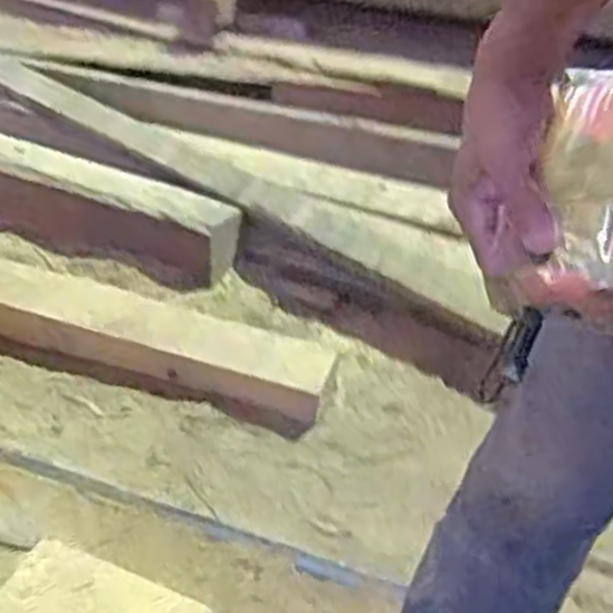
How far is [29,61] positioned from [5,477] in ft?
4.207

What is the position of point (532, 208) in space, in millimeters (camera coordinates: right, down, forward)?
(129, -56, 504)

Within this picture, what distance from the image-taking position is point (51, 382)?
142.1 cm

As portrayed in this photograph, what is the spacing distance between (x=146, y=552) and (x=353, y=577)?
27.8 cm

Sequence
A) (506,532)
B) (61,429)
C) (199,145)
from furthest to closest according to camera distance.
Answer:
(199,145) > (61,429) > (506,532)

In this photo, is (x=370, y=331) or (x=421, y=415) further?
(x=370, y=331)

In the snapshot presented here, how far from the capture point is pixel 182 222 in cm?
163.6

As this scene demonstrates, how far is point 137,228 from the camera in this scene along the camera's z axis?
163.6 centimetres

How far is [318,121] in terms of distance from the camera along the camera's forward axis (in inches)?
75.68

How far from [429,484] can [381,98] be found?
3.332ft

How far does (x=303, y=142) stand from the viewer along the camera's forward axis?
1.871 m

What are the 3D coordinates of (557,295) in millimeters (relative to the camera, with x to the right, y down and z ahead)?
(141, -6, 492)

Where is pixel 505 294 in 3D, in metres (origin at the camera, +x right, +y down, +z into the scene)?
(0.114, -0.007, 0.501)

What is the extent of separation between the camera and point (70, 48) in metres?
2.226

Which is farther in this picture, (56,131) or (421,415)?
(56,131)

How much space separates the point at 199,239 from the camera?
1.629m

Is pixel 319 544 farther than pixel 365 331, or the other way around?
pixel 365 331

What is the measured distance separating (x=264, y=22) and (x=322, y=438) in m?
1.241

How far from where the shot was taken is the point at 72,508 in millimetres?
1167

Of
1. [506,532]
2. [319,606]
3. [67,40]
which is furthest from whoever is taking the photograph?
[67,40]

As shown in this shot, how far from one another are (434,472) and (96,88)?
126.2 cm

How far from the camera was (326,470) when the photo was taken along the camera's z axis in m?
1.314

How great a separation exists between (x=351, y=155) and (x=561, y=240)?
138.7cm
